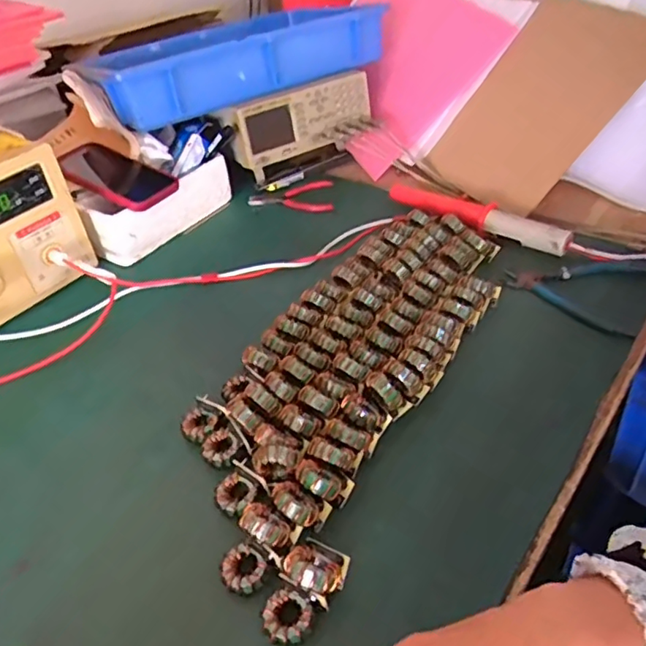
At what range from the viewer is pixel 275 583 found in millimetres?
384

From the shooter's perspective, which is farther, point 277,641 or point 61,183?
point 61,183

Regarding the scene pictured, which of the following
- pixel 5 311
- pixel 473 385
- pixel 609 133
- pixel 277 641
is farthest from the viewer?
pixel 609 133

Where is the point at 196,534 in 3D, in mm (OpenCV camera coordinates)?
(-93, 156, 420)

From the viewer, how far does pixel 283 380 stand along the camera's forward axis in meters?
0.501

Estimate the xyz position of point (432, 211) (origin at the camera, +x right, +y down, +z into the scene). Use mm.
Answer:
(141, -144, 735)

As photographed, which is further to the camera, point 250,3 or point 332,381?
point 250,3

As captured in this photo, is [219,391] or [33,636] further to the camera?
[219,391]

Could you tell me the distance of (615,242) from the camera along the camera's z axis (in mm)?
660

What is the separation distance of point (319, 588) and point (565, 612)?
14.9 cm

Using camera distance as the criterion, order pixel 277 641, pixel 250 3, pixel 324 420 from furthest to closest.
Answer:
pixel 250 3, pixel 324 420, pixel 277 641

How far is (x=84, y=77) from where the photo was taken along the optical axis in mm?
751

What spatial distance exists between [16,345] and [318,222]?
396 mm

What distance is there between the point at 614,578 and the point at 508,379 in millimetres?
252

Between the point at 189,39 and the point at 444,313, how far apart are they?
27.09 inches

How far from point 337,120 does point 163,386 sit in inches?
18.92

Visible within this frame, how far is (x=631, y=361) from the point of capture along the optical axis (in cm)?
52.7

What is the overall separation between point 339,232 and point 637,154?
460mm

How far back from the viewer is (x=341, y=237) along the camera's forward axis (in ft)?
2.456

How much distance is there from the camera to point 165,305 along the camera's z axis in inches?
25.32

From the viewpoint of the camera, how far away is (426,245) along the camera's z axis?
2.123ft

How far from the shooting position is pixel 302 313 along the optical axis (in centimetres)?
57.2

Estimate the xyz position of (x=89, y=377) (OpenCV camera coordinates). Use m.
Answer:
(-0.234, 0.055, 0.571)
